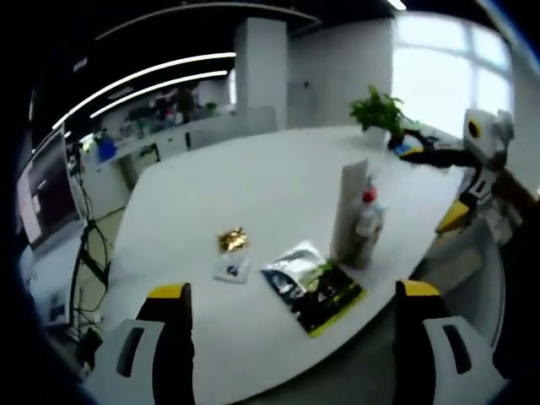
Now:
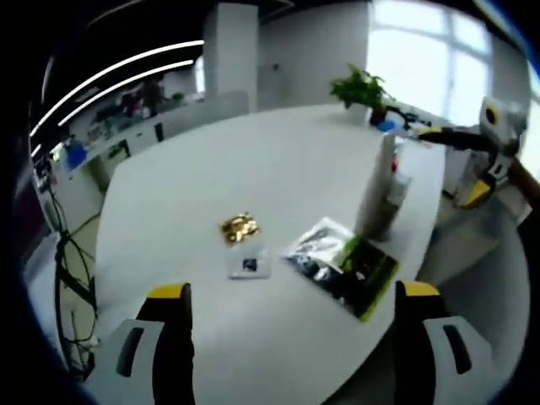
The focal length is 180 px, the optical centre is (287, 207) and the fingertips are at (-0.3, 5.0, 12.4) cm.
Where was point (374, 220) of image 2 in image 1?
[346, 248]
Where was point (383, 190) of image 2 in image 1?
[352, 220]
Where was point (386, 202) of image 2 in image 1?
[355, 232]
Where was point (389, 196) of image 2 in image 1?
[357, 227]
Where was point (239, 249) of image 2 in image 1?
[227, 257]
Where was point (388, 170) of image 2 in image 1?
[356, 200]
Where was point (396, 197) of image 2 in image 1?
[363, 228]
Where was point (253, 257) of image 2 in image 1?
[237, 265]
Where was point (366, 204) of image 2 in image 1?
[337, 233]
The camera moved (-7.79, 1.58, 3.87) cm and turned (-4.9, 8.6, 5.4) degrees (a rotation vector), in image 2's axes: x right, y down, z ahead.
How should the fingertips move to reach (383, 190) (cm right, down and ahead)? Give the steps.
Match in image 1: (352, 220)
Lens distortion: too large to triangulate
Depth by eye ≈ 22.2 cm
Right of the camera ≈ 13.2 cm
Down from the camera ≈ -2.4 cm
Offset = (right, down, depth) - fingertips = (13.2, -2.4, 22.2) - (-0.3, 5.0, 12.4) = (13.5, -7.4, 9.8) cm
Between the fingers? no
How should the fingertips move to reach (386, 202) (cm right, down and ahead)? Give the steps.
Match in image 1: (355, 232)
Lens distortion: too large to triangulate
Depth by eye ≈ 23.2 cm
Right of the camera ≈ 14.3 cm
Down from the camera ≈ -0.8 cm
Offset = (right, down, depth) - fingertips = (14.3, -0.8, 23.2) - (-0.3, 5.0, 12.4) = (14.6, -5.8, 10.8) cm
Between the fingers? no
